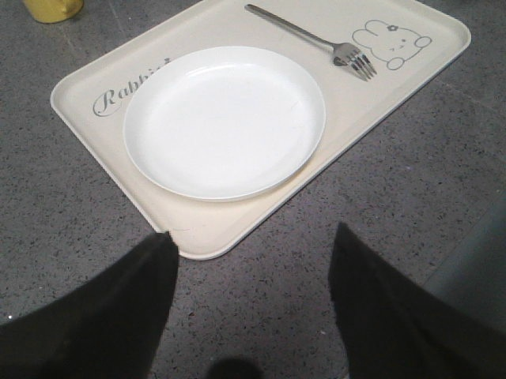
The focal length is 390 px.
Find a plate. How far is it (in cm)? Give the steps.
Position in the image: (227, 120)
Endpoints: (124, 123), (324, 123)
Apparent size = 324 - 124 = 200 px
Real size ≈ 18.2 cm
Depth = focal length × real size / apparent size = 390 × 18.2 / 200 = 35.5 cm
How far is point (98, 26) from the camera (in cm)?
47.9
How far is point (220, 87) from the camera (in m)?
0.396
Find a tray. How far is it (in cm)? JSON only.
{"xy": [409, 39], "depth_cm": 41.9}
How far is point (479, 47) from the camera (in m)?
0.405
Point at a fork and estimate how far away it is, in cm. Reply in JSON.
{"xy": [346, 54], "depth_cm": 40.8}
